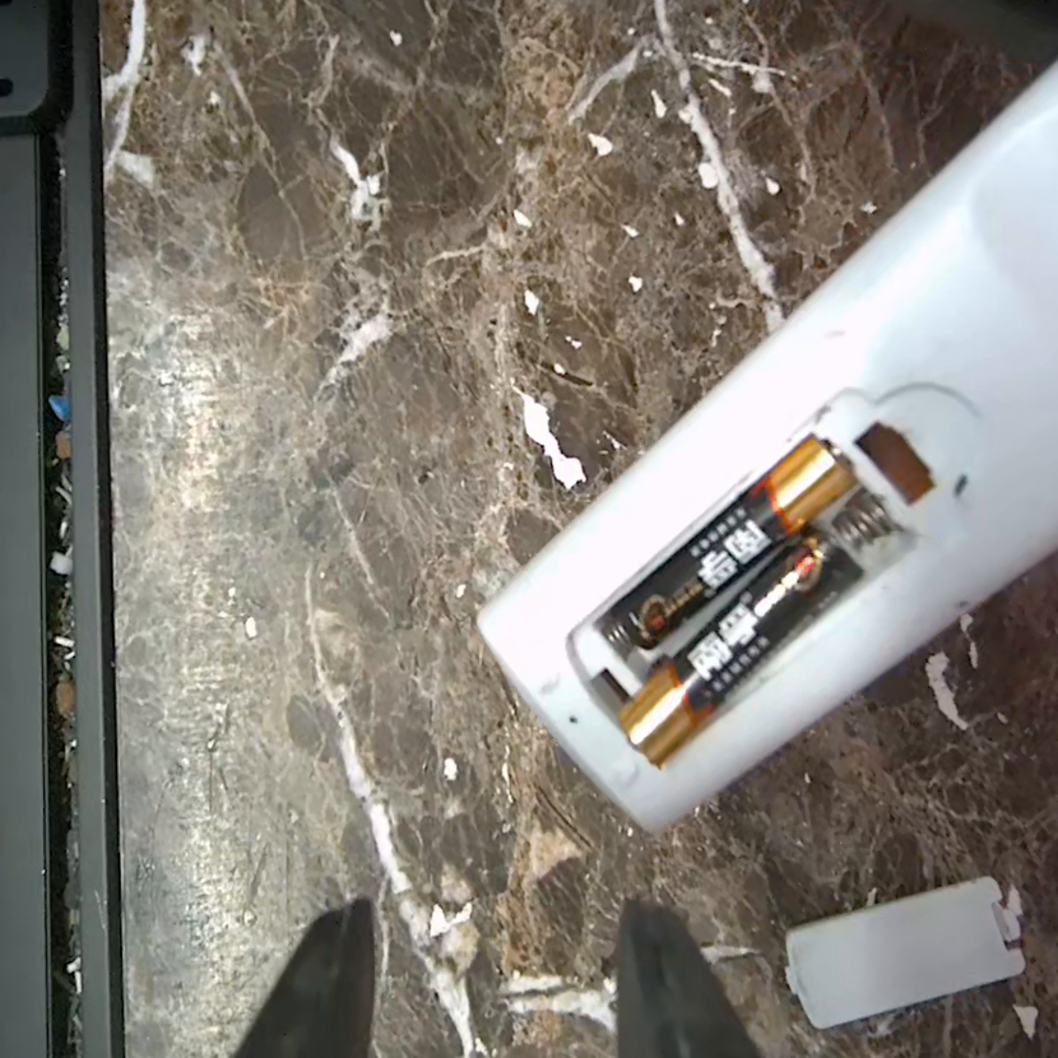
I'm curious how long the small white cover plate is. Answer in centimetres. Number only.
6.7
Work out whether the small white cover plate or the white remote control is the more distant one.
small white cover plate
